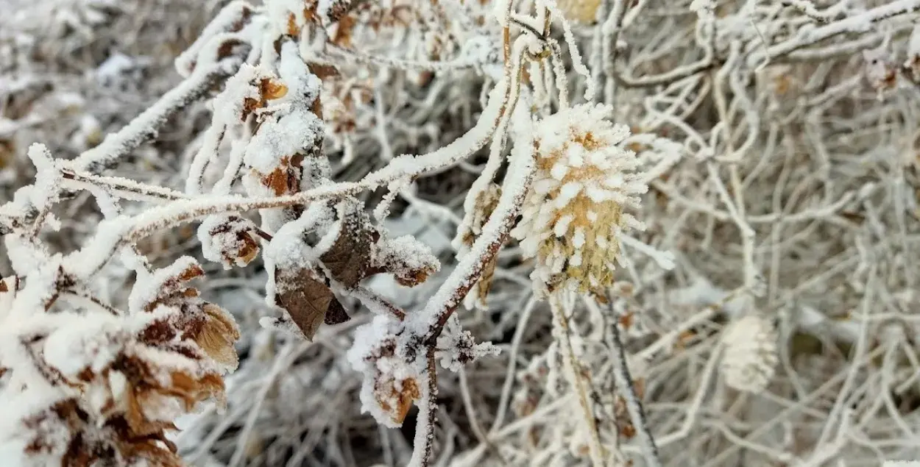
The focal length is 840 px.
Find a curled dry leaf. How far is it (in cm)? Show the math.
Pixel: (349, 252)
Opposite edges: (342, 284), (359, 214)
Apparent size = sqrt((359 - 342)**2 + (284 - 214)**2) = 72 px
Actual size ~ 1.7 cm
Distance from the camera = focal length * actual size / apparent size = 840 * 1.7 / 72 = 19.8 cm
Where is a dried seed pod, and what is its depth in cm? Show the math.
Pixel: (578, 199)
Opposite edges: (567, 287), (591, 104)
Apparent size = sqrt((591 - 567)**2 + (287 - 104)**2) = 185 px
Actual size ~ 4.6 cm
Distance from the camera = focal length * actual size / apparent size = 840 * 4.6 / 185 = 20.9 cm
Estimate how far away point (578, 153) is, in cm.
20.2
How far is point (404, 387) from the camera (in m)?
0.189
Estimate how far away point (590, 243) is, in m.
0.207
